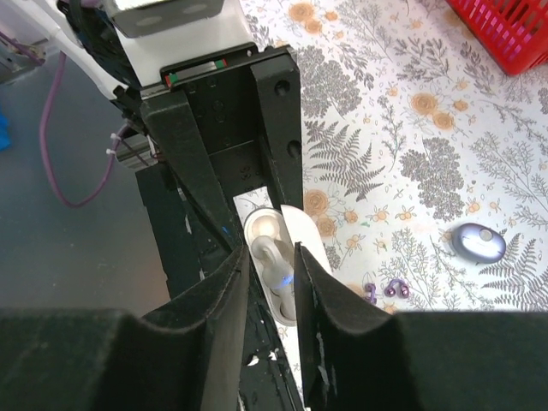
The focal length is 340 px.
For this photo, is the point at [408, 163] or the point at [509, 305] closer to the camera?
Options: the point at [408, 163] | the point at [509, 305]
the point at [509, 305]
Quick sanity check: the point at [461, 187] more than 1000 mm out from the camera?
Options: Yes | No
No
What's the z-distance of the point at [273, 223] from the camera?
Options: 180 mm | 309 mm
180 mm
